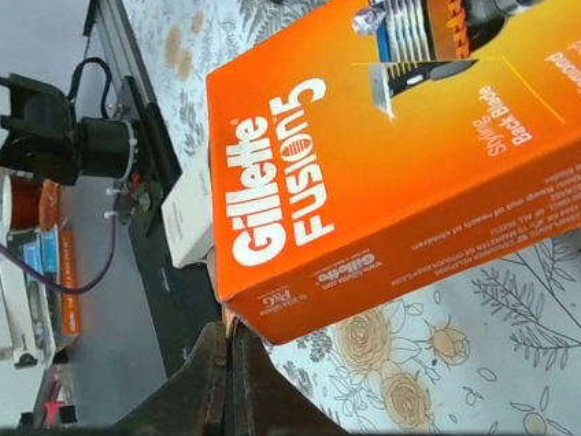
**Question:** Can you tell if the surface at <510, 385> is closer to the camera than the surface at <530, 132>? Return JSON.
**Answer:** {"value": false}

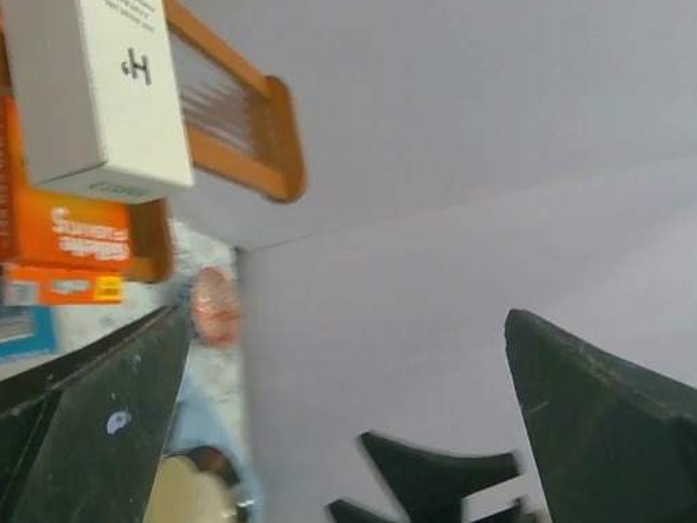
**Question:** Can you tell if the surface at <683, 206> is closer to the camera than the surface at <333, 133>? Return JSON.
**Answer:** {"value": false}

